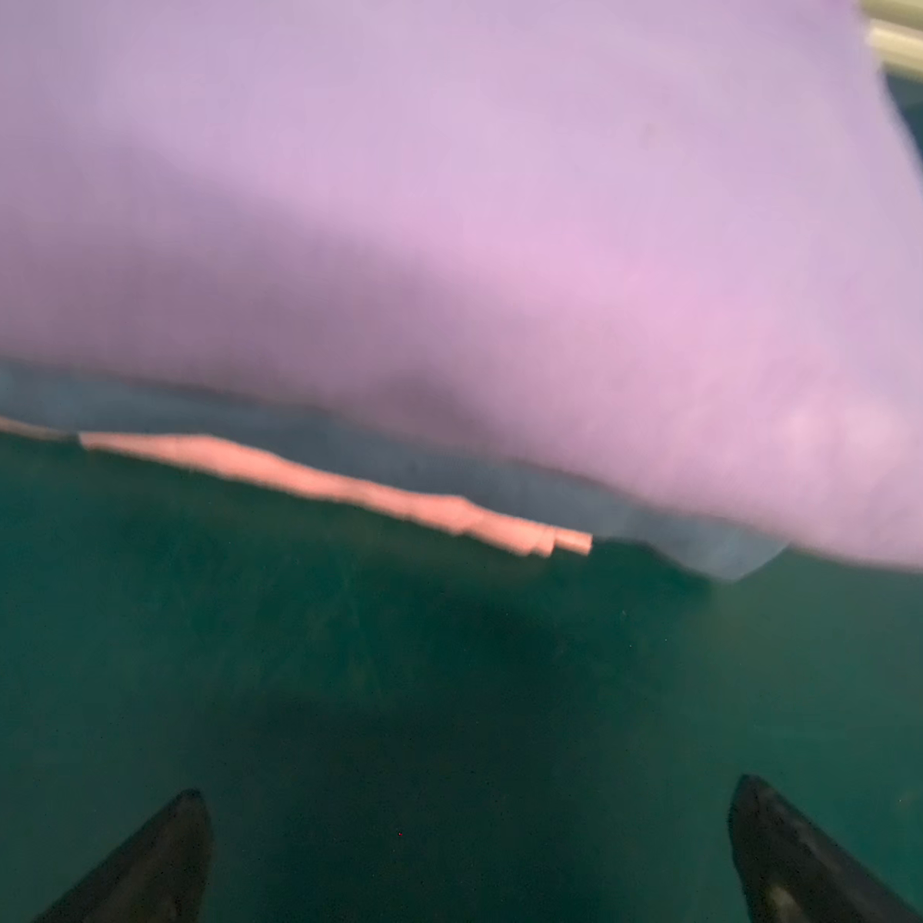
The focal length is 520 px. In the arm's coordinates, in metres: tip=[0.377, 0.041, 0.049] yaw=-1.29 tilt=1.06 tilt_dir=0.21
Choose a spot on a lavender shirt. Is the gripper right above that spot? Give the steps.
Lavender shirt: pixel (376, 239)
Where the gripper would land: (446, 790)
Error right in the picture ≈ -0.020 m
Error up in the picture ≈ 0.053 m
Picture right, in the arm's axes = (cos(yaw), sin(yaw)) = (cos(-1.29), sin(-1.29)) = (0.277, -0.961)
Picture up, in the arm's axes = (-sin(yaw), cos(yaw)) = (0.961, 0.277)
Move = error right × picture right + error up × picture up = -0.020 × (0.277, -0.961) + 0.053 × (0.961, 0.277) = (0.045, 0.034) m
Target = tip + move = (0.377, 0.041) + (0.045, 0.034) = (0.422, 0.075) m
Length of the move = √(0.045² + 0.034²) = 0.056 m
Lined up (within 0.02 m)? 0.056 ≥ 0.02, so no
